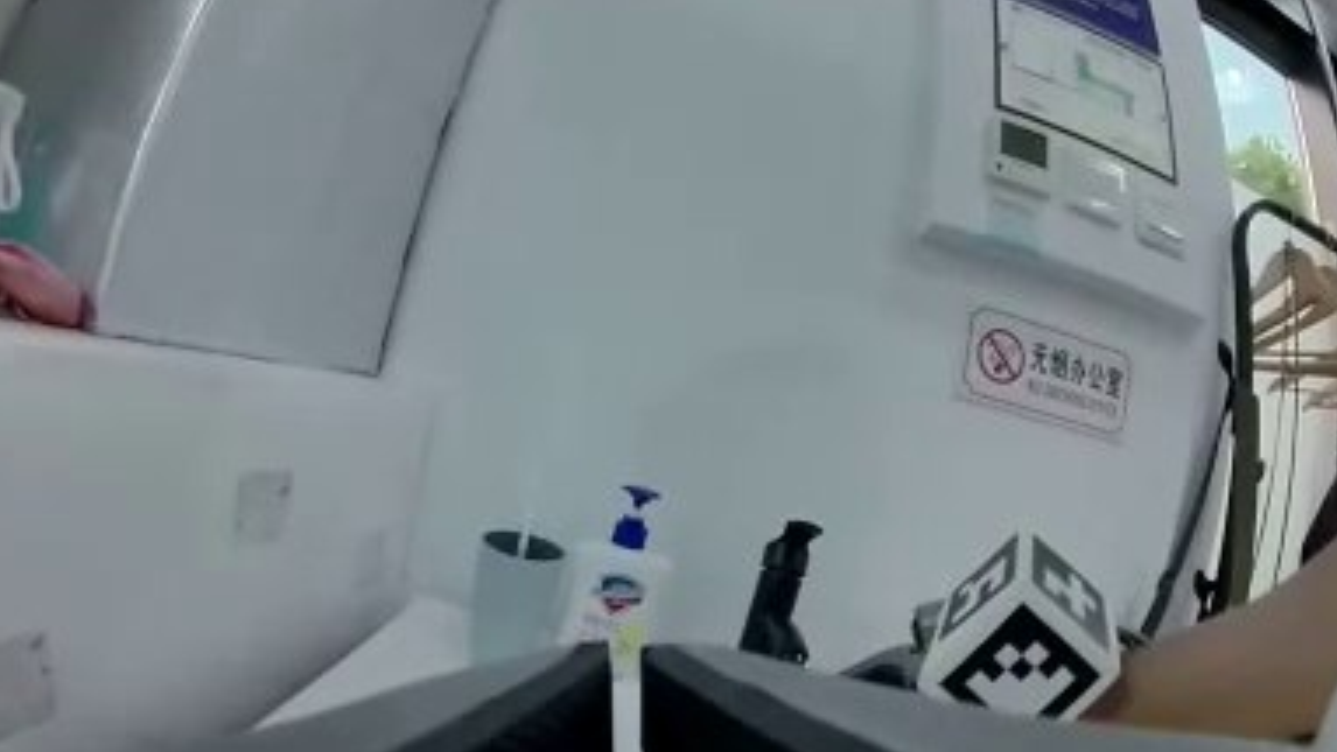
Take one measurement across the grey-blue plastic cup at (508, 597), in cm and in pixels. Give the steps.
Physical size ≈ 7.5 cm
Edge pixels: (475, 595), (559, 600)
Size in the image = √((559 − 475)² + (600 − 595)²) = 84 px
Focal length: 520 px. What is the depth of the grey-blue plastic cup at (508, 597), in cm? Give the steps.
Depth = focal length × physical size / size in the image = 520 × 7.5 / 84 = 46.4 cm
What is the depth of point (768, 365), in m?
0.58
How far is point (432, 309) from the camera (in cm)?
62.7
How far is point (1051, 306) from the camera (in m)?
0.55
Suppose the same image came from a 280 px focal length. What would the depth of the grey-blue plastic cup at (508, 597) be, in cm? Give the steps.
Depth = focal length × physical size / size in the image = 280 × 7.5 / 84 = 25.0 cm
